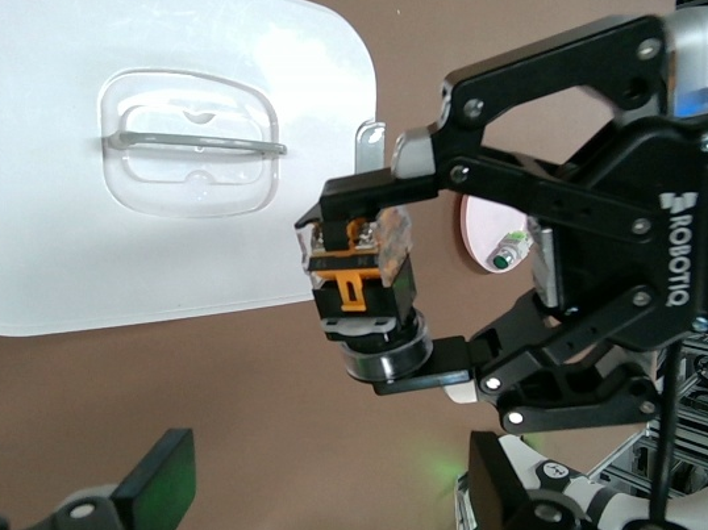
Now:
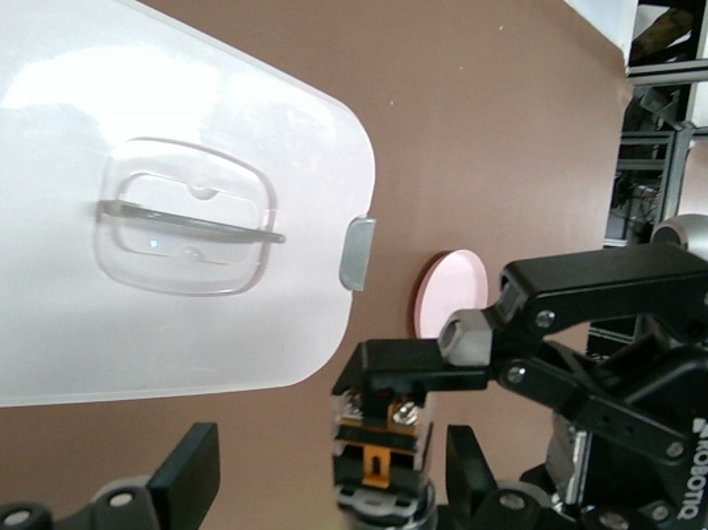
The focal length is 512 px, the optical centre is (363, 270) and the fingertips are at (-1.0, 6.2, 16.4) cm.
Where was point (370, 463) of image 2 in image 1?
[345, 290]
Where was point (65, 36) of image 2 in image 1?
out of view
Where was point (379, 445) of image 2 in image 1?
[347, 269]
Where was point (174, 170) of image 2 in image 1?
[167, 98]
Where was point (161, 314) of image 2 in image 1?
[184, 239]
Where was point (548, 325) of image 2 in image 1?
[477, 114]
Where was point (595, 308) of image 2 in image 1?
[522, 86]
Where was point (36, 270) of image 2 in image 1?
[58, 207]
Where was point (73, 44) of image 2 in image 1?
out of view
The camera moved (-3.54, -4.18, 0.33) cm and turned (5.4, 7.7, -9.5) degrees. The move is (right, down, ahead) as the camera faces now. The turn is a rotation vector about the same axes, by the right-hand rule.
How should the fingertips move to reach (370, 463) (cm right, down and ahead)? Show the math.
Match in image 1: (345, 290)
Lens distortion: small
Corrected for the turn = (345, 290) rotated by (-5.4, -7.7, 9.5) degrees = (268, 330)
Parallax in y = 330 − 463 = -133 px
Pixels from centre = 330 − 270 = 60 px
Depth = (focal length × move down − pixels from centre × move ahead) / parallax = (512 × (-4.18) − 60 × 0.33) / (-133) = (-2140.16 − 19.8) / (-133) = -2159.96 / (-133) = 16.2 cm
Right of the camera = (x − centre x) × depth / focal length = (370 − 363) × 16.2 / 512 = 0.2 cm
Down from the camera = (y − centre y) × depth / focal length = (463 − 270) × 16.2 / 512 = 6.1 cm
Offset = (right, down, depth) − fingertips = (0.2, 6.1, 16.2) − (-1.0, 6.2, 16.4) = (1.2, -0.1, -0.2) cm
Between the fingers? yes
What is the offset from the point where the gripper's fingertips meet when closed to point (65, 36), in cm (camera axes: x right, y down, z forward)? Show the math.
Match in image 1: out of view, so can't triangulate
Depth by eye ≈ 26.3 cm
Right of the camera ≈ -15.5 cm
Down from the camera ≈ -12.2 cm
Offset = (right, down, depth) − fingertips = (-15.5, -12.2, 26.3) − (-1.0, 6.2, 16.4) = (-14.5, -18.4, 9.9) cm
Between the fingers? no
